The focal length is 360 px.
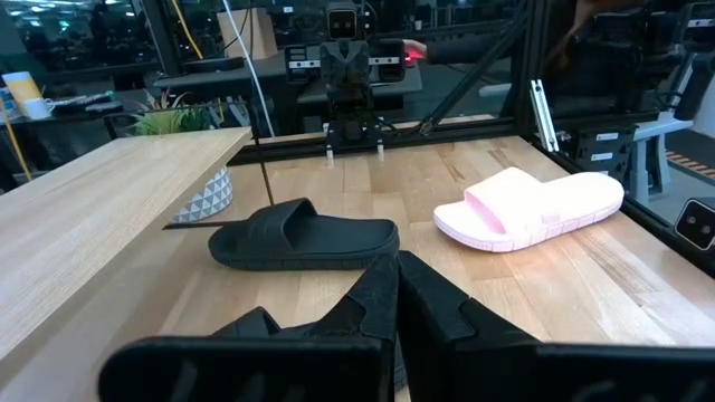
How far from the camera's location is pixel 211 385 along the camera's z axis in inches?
1.37

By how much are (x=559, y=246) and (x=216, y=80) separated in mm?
982

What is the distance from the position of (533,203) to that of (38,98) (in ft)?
8.20

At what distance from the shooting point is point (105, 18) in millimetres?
2606

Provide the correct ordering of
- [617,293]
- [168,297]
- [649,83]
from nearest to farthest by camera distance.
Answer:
[617,293], [168,297], [649,83]

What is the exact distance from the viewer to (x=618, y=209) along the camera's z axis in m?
0.48

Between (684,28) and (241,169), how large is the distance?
822 mm

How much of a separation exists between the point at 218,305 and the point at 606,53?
0.86 meters

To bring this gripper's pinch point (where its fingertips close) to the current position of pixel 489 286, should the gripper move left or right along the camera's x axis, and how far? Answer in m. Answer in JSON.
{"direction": "right", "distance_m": 0.126}

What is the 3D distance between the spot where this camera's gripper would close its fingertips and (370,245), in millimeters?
315

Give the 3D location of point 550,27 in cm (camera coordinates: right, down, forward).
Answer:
(36.7, -34.4, 69.3)

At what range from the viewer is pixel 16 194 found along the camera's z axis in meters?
0.35

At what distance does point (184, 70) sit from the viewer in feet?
3.80

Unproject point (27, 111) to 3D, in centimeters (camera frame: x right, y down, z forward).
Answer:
(-175.5, -49.5, 188.5)

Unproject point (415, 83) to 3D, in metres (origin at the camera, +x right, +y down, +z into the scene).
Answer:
(0.156, -0.350, 1.036)

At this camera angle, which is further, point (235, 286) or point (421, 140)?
point (421, 140)

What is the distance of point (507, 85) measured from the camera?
2.587 feet

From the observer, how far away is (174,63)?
113.1 centimetres

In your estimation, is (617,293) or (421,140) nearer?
(617,293)

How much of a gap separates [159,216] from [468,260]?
321 mm

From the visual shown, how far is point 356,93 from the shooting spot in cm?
70.1

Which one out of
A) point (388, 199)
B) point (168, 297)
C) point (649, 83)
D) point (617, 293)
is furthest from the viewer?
point (649, 83)

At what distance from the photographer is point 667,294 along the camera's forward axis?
344 mm

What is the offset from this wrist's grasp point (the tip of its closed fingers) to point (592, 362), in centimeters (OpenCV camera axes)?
(1.2, -0.4, -7.5)

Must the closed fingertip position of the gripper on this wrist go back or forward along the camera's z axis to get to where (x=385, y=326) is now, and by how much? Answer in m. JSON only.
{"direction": "back", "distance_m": 0.047}

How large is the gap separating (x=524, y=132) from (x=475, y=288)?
50.5cm

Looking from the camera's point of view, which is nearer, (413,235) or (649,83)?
(413,235)
